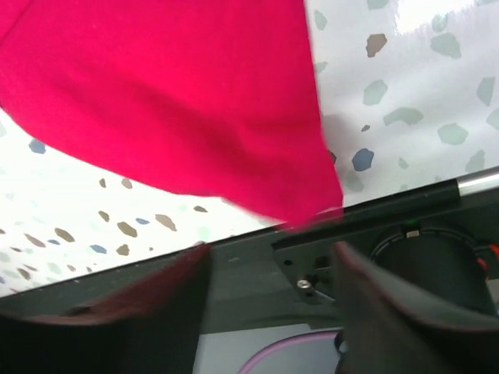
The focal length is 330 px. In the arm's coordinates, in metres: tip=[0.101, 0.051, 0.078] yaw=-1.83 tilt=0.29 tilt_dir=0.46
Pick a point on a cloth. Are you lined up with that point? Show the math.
Cloth: at (185, 97)
Spot straight below the gripper: (294, 166)
Error right in the image ≈ -0.064 m
Error up in the image ≈ 0.040 m
Image right, in the arm's axes = (cos(yaw), sin(yaw)) = (cos(-1.83), sin(-1.83)) = (-0.256, -0.967)
Image up, in the arm's axes = (-sin(yaw), cos(yaw)) = (0.967, -0.256)
Move = error right * image right + error up * image up = -0.064 * (-0.256, -0.967) + 0.040 * (0.967, -0.256) = (0.055, 0.052) m
Goal = tip + move = (0.101, 0.051) + (0.055, 0.052) = (0.156, 0.103) m
Distance to move = sqrt(0.055^2 + 0.052^2) = 0.076 m
Lined up (within 0.02 m)? 0.076 >= 0.02, so no
